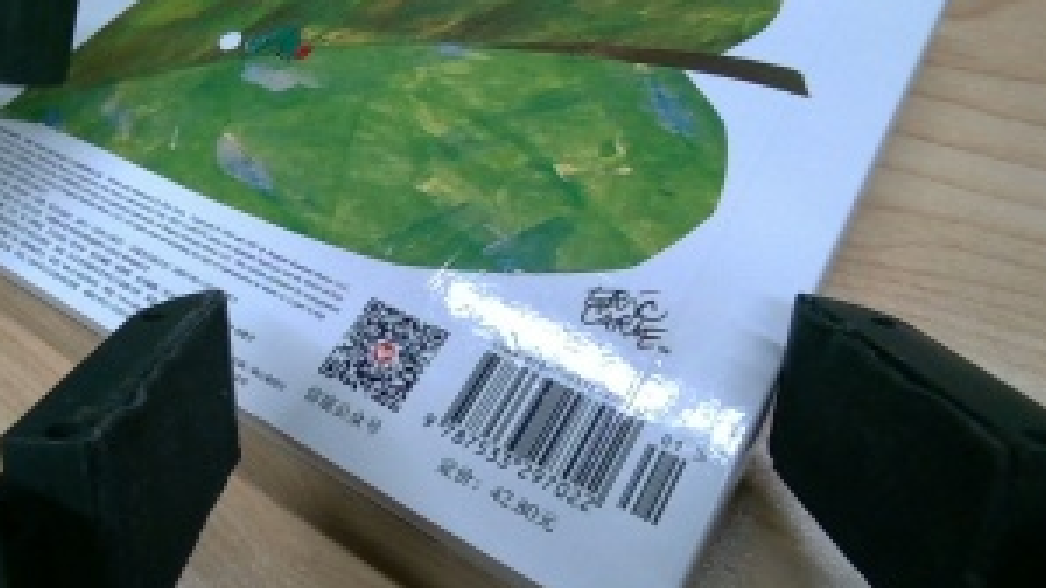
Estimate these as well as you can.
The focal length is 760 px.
Query: How much jaw opening does the barcode seen at x=519, y=411 require?
Result: 1.0 centimetres
Query: i need the depth for the book
Result: 12.4 centimetres
Query: What is the true length of the barcode seen at x=519, y=411, not its size in pixels?
Result: 2.2 centimetres
Query: What's the range from the camera to the barcode seen at x=519, y=411?
Result: 9.4 centimetres
